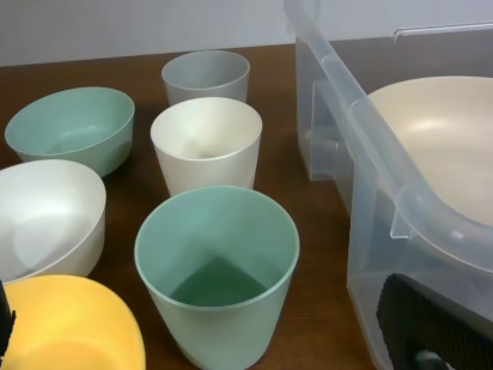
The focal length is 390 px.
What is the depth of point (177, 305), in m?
0.16
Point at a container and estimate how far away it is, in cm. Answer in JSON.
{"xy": [488, 25], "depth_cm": 31.8}
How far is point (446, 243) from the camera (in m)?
0.12
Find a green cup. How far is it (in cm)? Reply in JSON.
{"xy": [217, 238], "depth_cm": 23.2}
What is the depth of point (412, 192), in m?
0.13
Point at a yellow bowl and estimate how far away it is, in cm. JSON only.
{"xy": [75, 337], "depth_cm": 23.3}
